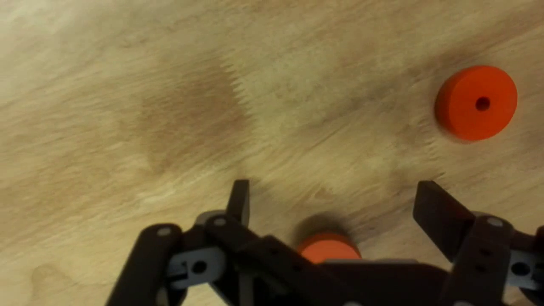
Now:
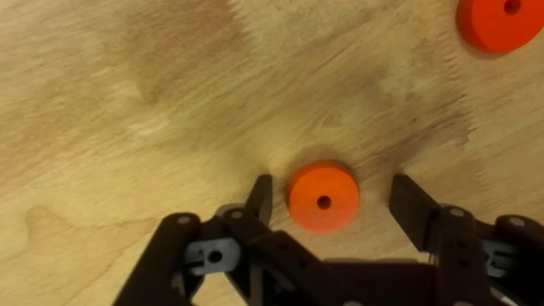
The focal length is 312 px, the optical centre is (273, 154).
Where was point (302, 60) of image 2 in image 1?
[298, 140]
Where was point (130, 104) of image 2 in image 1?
[139, 174]
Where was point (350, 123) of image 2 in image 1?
[340, 195]
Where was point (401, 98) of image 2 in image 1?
[386, 174]
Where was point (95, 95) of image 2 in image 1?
[108, 166]
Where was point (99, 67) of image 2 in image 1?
[113, 141]
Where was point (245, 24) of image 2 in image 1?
[248, 109]
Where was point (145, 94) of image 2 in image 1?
[154, 166]
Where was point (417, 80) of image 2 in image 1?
[401, 159]
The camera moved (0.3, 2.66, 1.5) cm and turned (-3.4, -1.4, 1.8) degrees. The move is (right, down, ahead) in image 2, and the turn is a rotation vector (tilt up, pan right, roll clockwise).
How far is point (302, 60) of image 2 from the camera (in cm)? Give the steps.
Same point in image 1: (298, 140)
Lens distortion: small
With the camera's turn undone = (298, 140) rotated by (3.4, 1.4, -1.8) degrees = (305, 120)
Shift in y = 120 - 60 = 60 px
Pixels from centre = 120 - 154 = -34 px
Depth = (focal length · move down - pixels from centre · move ahead) / shift = (312 · 2.66 - (-34) · 1.5) / 60 = (829.92 - (-51)) / 60 = 880.92 / 60 = 14.7 cm
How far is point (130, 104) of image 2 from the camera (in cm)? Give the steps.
Same point in image 1: (139, 174)
Lens distortion: small
With the camera's turn undone = (139, 174) rotated by (3.4, 1.4, -1.8) degrees = (149, 159)
Shift in y = 159 - 104 = 55 px
Pixels from centre = 159 - 154 = 5 px
Depth = (focal length · move down - pixels from centre · move ahead) / shift = (312 · 2.66 - 5 · 1.5) / 55 = (829.92 - 7.5) / 55 = 822.42 / 55 = 15.0 cm
